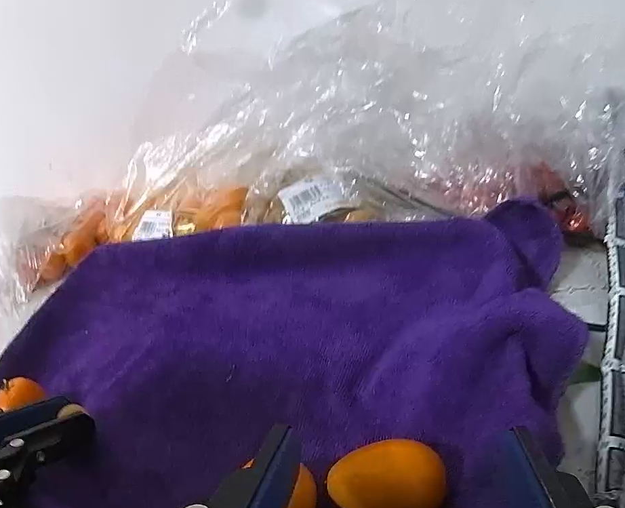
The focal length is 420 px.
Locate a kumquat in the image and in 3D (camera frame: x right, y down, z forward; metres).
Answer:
(388, 481), at (0.023, 0.074, 0.121)

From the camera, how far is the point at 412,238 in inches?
9.58

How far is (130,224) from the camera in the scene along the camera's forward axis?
1.312 ft

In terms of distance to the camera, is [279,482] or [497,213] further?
[497,213]

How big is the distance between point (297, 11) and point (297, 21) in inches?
0.42

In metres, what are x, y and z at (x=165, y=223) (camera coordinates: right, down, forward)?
(-0.134, -0.031, 0.363)

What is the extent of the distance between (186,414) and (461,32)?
28.9 cm

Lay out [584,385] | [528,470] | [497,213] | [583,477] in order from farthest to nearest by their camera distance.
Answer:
[497,213] → [584,385] → [583,477] → [528,470]

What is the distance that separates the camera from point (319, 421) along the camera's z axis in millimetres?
177

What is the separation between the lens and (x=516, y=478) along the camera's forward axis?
3.20 inches

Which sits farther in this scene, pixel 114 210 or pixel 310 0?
pixel 114 210

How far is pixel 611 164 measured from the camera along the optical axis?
18.9cm

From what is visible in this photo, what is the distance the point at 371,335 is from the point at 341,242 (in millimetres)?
68

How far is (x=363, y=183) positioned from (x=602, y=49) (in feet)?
0.61

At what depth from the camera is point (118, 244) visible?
332 millimetres

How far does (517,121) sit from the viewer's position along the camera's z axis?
0.23 metres

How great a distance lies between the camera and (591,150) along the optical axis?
0.20 meters

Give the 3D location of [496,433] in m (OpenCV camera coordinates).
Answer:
(0.061, 0.060, 0.122)
